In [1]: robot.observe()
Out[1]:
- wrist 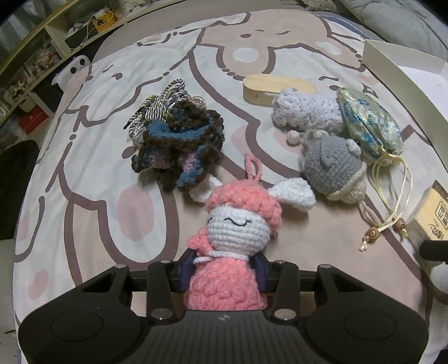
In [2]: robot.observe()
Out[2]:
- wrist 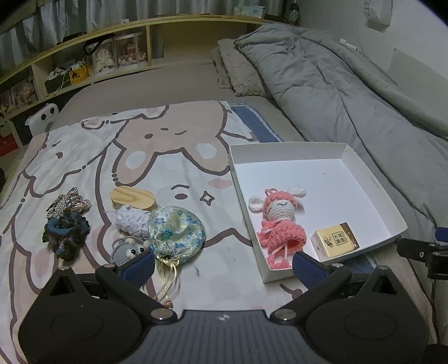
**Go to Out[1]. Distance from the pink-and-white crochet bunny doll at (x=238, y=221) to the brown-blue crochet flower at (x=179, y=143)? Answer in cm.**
7.8

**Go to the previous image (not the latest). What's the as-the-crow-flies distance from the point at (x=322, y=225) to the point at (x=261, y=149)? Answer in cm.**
9.1

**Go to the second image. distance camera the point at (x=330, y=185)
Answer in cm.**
42.0

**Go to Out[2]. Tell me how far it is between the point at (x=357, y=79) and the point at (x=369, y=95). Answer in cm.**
13.2

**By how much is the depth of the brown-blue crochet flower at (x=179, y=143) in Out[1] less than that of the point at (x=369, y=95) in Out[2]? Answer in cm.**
36.7

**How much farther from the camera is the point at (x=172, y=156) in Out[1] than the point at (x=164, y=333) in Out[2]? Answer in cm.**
11.6

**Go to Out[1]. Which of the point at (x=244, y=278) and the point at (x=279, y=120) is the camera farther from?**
point at (x=279, y=120)

